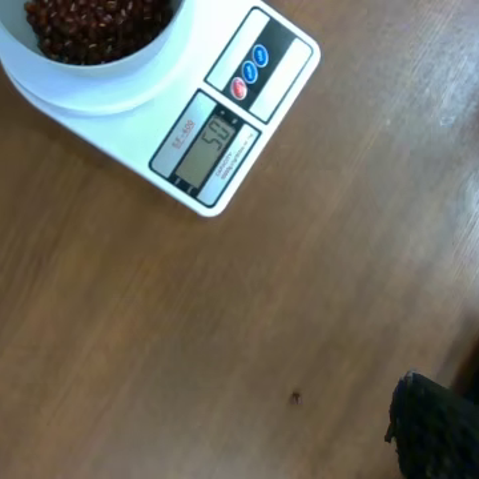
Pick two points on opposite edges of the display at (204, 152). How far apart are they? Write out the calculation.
True span ~ 5.1 cm
Edges: (186, 180), (225, 121)
Apparent span = sqrt((225 - 186)**2 + (180 - 121)**2) = 71 px
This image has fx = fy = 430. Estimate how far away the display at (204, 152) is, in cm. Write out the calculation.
Distance = focal length * true span / apparent span = 430 * 5.1 / 71 = 30.9 cm
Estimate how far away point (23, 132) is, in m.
0.326
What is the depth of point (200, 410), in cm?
31.8
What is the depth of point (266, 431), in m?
0.318
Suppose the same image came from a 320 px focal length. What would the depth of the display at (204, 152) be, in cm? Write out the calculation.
Distance = focal length * true span / apparent span = 320 * 5.1 / 71 = 23.0 cm
